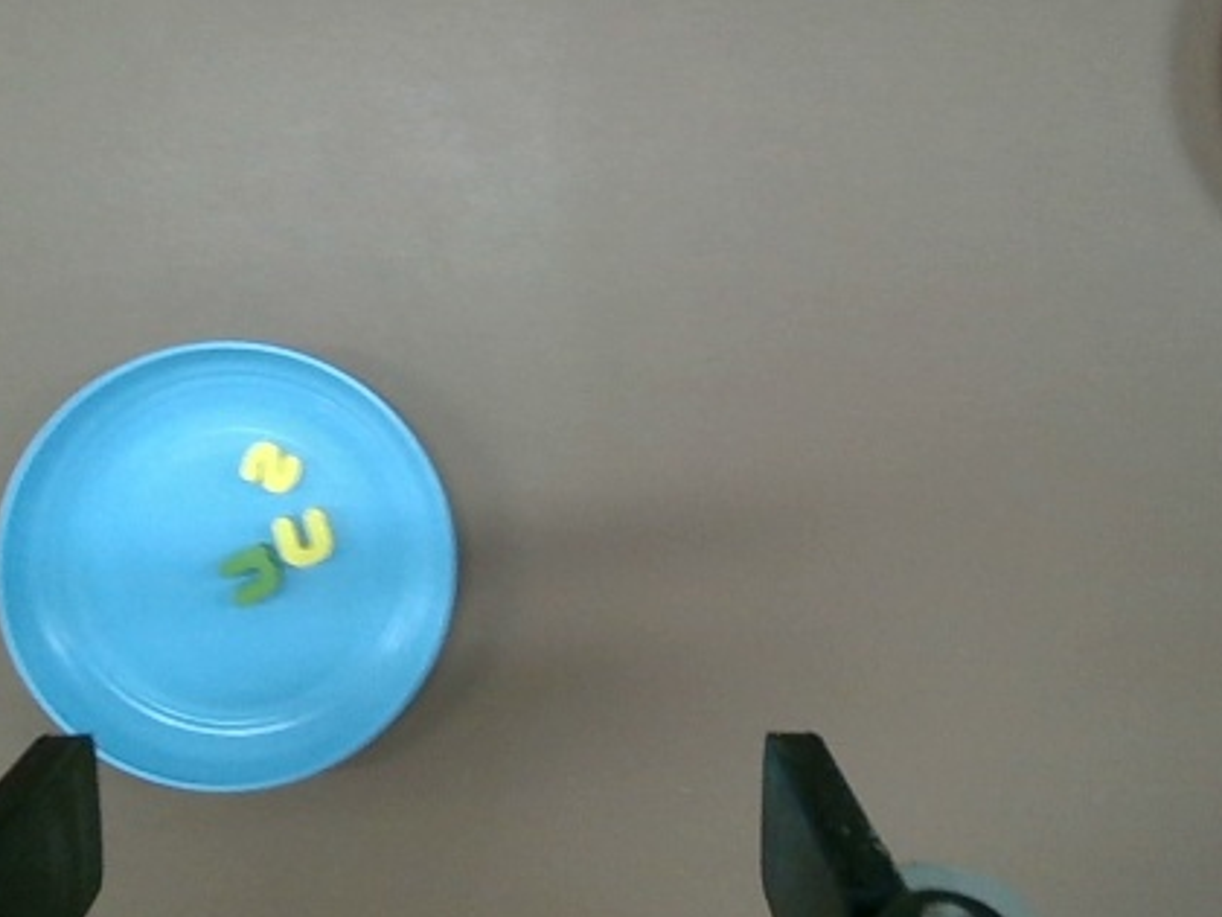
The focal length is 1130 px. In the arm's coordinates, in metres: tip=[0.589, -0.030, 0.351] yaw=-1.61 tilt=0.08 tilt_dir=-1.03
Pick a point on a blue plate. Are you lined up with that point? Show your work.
Blue plate: at (138, 513)
Where the gripper would land: (431, 433)
Gap right in the picture ≈ -0.133 m
Gap up in the picture ≈ -0.031 m
Picture right, in the arm's axes = (cos(yaw), sin(yaw)) = (cos(-1.61), sin(-1.61)) = (-0.039, -0.999)
Picture up, in the arm's axes = (-sin(yaw), cos(yaw)) = (0.999, -0.039)
Move = gap right · picture right + gap up · picture up = -0.133 · (-0.039, -0.999) + (-0.031) · (0.999, -0.039) = (-0.026, 0.134) m
Goal = tip + move = (0.589, -0.030) + (-0.026, 0.134) = (0.563, 0.104) m
Length of the move = √((-0.026)² + 0.134²) = 0.136 m
Lined up (within 0.02 m)? 0.136 ≥ 0.02, so no
